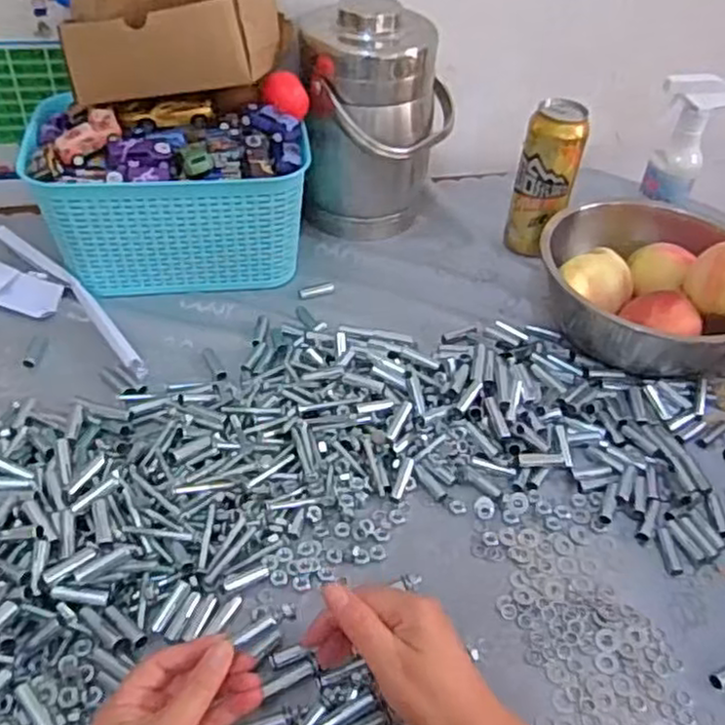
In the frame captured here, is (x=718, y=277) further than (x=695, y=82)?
No

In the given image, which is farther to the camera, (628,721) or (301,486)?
(301,486)

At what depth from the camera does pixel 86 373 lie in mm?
667

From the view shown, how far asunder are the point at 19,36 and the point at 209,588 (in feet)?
2.093

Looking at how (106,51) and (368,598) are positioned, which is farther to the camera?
(106,51)

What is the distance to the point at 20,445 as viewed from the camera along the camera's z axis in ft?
1.930

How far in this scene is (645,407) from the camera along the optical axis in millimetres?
667

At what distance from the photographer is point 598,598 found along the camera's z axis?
0.521 meters

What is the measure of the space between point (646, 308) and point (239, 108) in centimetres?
46.2

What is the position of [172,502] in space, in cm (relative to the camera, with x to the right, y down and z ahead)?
(-14.7, 10.9, 53.1)

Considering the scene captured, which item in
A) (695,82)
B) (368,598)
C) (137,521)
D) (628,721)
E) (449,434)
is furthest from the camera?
(695,82)

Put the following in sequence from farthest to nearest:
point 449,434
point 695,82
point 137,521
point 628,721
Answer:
point 695,82 > point 449,434 > point 137,521 > point 628,721

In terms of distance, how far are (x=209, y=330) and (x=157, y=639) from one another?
341 mm

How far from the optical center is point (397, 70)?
2.518 ft

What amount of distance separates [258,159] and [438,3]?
0.351 meters

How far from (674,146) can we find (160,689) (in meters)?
0.811

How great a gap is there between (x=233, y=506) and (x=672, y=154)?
2.218 feet

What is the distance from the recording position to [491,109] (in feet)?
3.153

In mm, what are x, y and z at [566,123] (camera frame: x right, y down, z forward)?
(218, -253, 763)

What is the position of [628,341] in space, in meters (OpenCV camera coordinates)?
(0.258, -0.019, 0.678)

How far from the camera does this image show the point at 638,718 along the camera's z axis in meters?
0.457

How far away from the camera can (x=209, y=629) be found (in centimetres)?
48.6

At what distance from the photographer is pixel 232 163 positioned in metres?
0.704
